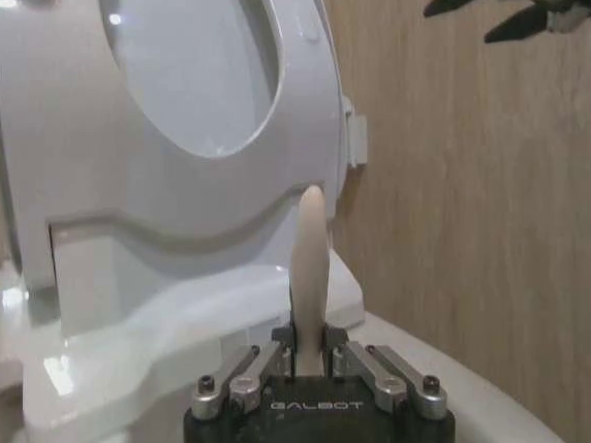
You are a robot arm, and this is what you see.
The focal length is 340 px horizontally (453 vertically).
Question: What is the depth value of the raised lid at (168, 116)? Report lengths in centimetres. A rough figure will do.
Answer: It's 41 cm away.

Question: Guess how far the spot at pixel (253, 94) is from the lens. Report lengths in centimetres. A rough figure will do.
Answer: Roughly 48 cm.

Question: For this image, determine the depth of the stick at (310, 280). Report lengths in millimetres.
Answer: Its depth is about 178 mm.

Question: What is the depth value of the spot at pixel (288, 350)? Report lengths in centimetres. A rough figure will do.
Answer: 17 cm.

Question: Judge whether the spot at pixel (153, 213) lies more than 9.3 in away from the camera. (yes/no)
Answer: Yes.

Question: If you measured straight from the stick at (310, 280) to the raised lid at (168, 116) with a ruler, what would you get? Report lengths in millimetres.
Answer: Around 311 mm, point to point.

